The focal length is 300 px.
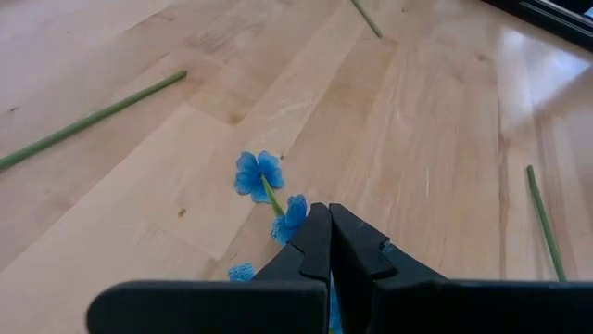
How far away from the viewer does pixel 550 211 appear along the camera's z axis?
0.934 feet

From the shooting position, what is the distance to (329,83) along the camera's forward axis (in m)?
0.310

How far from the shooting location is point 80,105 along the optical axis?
0.731 ft

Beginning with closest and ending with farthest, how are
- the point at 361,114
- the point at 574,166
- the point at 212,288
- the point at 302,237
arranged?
the point at 212,288
the point at 302,237
the point at 361,114
the point at 574,166

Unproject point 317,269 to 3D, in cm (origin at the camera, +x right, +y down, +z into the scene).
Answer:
(0.4, 2.0, 6.2)

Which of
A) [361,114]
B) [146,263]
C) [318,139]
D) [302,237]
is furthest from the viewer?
[361,114]

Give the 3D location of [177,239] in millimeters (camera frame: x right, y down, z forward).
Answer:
(-76, 43, 187)

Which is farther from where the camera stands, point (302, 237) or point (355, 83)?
point (355, 83)

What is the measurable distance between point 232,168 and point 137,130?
7.6 centimetres

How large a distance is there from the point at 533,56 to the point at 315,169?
480 mm

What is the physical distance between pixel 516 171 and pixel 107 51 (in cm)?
40.8

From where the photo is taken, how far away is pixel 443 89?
0.360 meters

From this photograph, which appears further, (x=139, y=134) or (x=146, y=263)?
(x=139, y=134)

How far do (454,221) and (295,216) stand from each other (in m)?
0.152

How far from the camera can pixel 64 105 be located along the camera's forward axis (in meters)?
0.220

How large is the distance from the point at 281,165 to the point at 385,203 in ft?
0.292

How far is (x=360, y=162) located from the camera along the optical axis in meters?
0.259

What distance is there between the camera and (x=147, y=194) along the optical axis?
7.81 inches

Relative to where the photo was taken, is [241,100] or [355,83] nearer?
[241,100]

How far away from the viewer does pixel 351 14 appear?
411 millimetres

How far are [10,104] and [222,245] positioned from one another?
18.3 centimetres

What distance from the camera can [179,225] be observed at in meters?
0.192

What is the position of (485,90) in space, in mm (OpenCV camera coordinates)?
(241, -104, 385)
